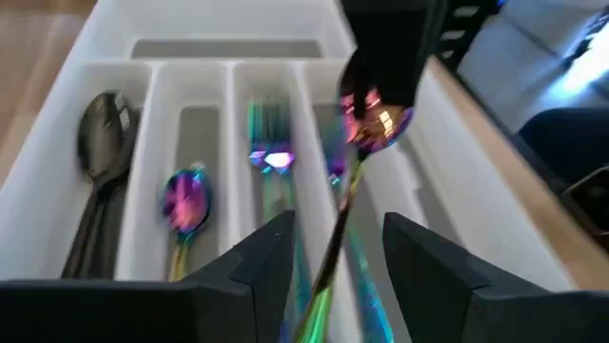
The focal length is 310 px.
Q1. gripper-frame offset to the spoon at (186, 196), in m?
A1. 0.092m to the left, 0.030m down and 0.093m forward

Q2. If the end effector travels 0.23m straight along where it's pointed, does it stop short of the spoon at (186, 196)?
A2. No

